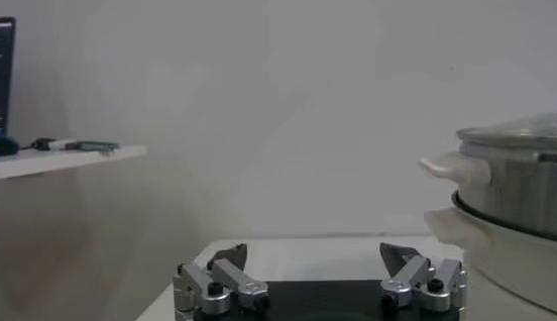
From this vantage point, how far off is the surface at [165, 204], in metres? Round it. roughly 0.72m
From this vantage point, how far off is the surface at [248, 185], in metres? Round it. roughly 0.69m
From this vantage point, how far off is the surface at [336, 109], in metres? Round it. roughly 0.65m
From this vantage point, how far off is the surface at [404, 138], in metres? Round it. roughly 0.64m
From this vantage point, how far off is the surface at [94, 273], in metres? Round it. roughly 0.77m
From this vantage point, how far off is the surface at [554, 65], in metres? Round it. roughly 0.58m
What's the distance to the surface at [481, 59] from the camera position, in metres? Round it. roughly 0.60m
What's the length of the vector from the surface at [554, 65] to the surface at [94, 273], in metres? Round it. roughly 1.04m
